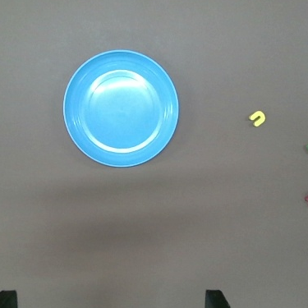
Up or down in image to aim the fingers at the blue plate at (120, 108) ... Up
